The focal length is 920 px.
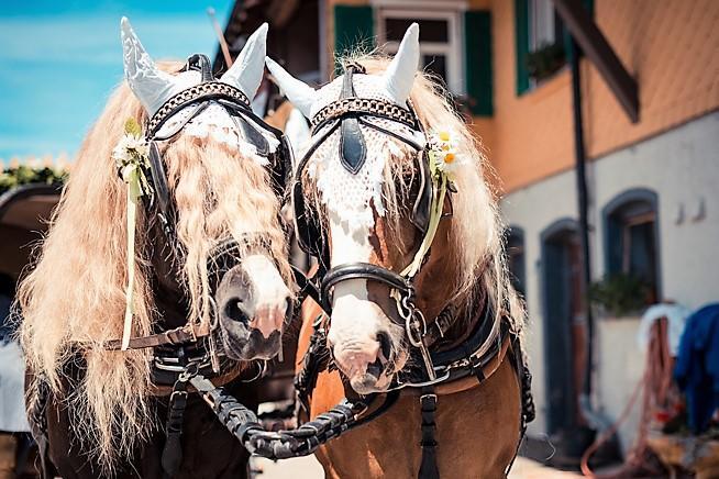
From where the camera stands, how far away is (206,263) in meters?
2.50

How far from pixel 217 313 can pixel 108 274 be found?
43cm

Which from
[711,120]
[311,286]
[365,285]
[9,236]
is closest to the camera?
[365,285]

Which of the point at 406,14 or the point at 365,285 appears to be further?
the point at 406,14

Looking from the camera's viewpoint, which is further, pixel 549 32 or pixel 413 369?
pixel 549 32

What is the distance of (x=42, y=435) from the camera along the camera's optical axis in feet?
10.1

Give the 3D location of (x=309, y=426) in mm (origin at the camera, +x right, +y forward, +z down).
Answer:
(-145, 2660, 543)

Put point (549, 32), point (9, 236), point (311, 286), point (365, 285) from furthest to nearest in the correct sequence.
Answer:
point (549, 32)
point (9, 236)
point (311, 286)
point (365, 285)

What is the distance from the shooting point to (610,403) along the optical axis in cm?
827

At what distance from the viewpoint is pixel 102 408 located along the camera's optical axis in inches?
110

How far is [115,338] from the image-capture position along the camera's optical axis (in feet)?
9.07

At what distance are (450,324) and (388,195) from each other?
22.5 inches

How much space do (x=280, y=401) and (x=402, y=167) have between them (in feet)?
7.09

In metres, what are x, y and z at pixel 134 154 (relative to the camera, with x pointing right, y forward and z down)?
(-0.66, 2.68, -0.25)

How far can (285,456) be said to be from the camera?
258cm

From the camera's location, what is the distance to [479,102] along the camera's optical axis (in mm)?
11148

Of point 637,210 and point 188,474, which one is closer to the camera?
point 188,474

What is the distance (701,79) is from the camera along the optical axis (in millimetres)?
6965

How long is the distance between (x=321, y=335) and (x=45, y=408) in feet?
3.09

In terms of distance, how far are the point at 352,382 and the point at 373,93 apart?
0.89 m

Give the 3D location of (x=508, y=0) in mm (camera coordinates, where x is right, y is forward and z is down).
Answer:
(1724, 10625, -2767)

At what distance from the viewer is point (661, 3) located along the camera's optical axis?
754 centimetres

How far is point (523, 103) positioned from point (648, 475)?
4602 millimetres
